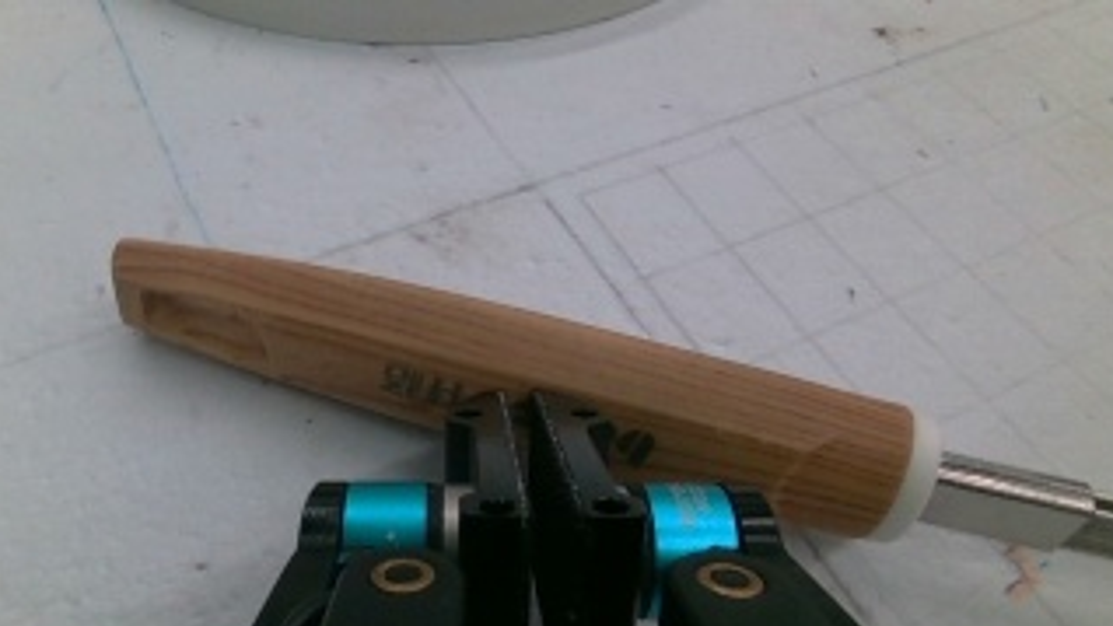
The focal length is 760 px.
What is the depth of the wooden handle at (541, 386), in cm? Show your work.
True size ≈ 11.8 cm
Edge pixels: (118, 281), (906, 478)
Apparent size = √((906 − 118)² + (478 − 281)²) = 812 px
Depth = focal length × true size ÷ apparent size = 760 × 11.8 ÷ 812 = 11.0 cm
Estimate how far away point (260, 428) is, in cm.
12.4
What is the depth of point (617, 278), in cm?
14.1
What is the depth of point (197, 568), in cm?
11.1
